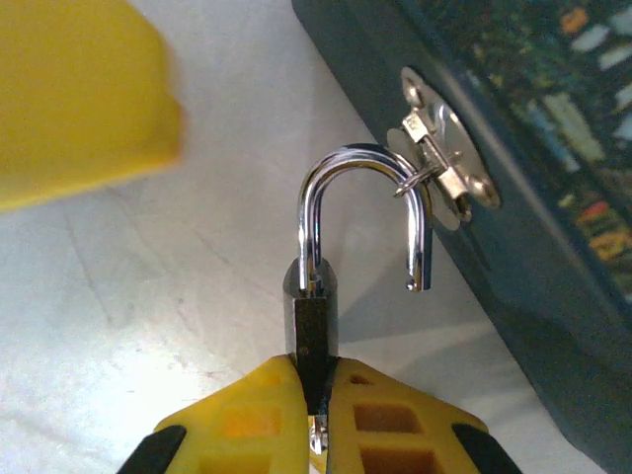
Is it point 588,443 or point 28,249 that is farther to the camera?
point 28,249

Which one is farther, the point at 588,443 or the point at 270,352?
the point at 270,352

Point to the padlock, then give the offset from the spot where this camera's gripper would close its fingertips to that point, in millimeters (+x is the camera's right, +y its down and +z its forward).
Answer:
(311, 317), offset (-1, -18, -11)

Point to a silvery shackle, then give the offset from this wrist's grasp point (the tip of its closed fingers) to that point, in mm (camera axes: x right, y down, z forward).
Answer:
(363, 162), offset (8, -49, -20)

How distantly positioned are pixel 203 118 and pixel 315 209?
7.0 centimetres

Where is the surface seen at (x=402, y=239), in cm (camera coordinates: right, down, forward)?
(2.7, 0.0, 11.5)

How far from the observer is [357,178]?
4.65 inches

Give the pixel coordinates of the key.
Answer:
(316,434)

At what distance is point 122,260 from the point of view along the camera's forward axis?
0.128m

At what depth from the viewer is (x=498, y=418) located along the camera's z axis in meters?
0.107

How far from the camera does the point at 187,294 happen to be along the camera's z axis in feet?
0.406

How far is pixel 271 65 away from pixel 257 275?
2.67 inches

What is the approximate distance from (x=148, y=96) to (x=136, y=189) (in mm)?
94

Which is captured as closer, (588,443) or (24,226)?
(588,443)

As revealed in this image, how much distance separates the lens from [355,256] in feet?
0.382

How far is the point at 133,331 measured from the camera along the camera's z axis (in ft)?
0.412

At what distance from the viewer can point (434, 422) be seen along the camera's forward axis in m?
0.064

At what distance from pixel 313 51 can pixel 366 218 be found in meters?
0.057

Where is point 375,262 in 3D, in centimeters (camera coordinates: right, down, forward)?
(1.9, 0.7, 11.5)

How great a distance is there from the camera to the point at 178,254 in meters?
0.125
